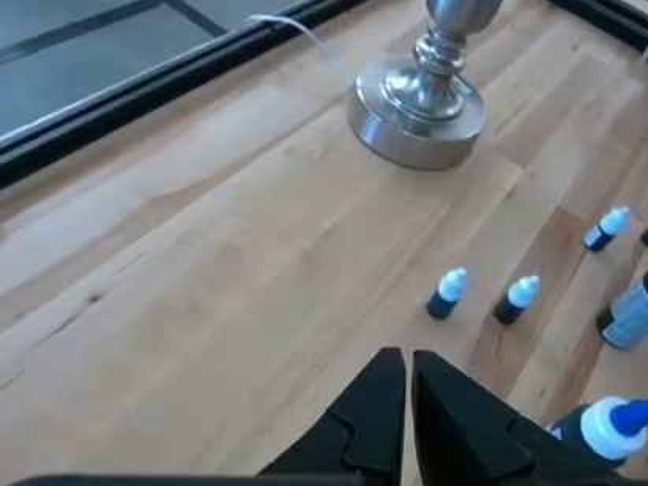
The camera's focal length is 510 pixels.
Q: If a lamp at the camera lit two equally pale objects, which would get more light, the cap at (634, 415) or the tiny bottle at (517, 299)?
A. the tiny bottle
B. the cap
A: B
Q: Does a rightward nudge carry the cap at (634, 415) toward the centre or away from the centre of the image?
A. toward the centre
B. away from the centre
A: B
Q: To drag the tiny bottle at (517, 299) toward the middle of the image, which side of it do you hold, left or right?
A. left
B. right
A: A
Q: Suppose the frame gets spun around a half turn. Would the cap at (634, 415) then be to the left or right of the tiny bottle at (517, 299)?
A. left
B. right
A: A
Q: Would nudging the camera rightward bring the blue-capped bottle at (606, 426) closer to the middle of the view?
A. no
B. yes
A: B
